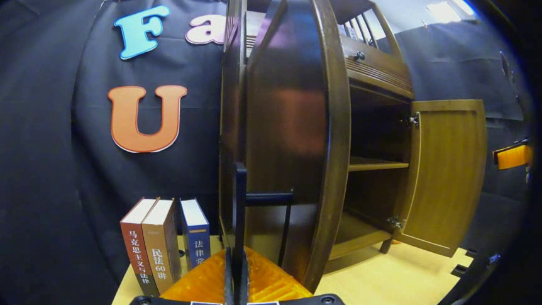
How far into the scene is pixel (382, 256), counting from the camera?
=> It's 54.1 cm away.
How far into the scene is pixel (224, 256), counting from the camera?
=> It's 11.3 cm away.
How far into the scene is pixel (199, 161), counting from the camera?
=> It's 73.3 cm away.
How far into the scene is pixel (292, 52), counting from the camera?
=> It's 14.2 cm away.
